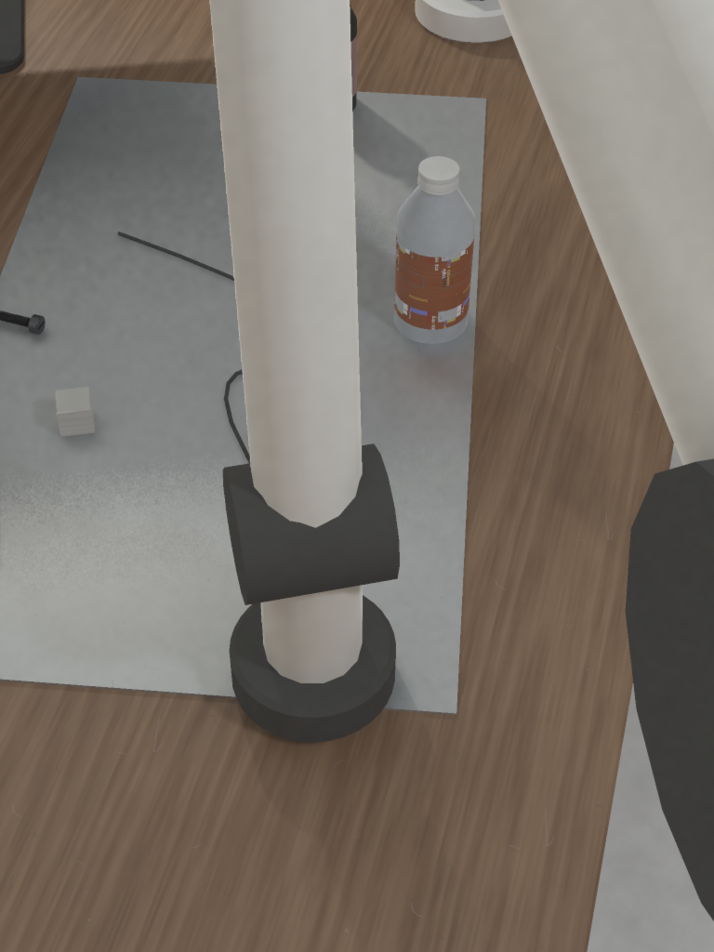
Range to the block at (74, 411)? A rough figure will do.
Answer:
roughly 1.09 m
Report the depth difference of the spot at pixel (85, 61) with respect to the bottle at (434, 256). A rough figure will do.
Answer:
roughly 0.34 m
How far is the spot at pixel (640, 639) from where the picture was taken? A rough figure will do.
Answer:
roughly 0.26 m
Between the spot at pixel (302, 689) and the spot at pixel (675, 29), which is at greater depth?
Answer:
the spot at pixel (302, 689)
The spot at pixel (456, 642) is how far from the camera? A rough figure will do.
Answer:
roughly 0.98 m
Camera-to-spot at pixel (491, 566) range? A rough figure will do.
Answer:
roughly 1.03 m
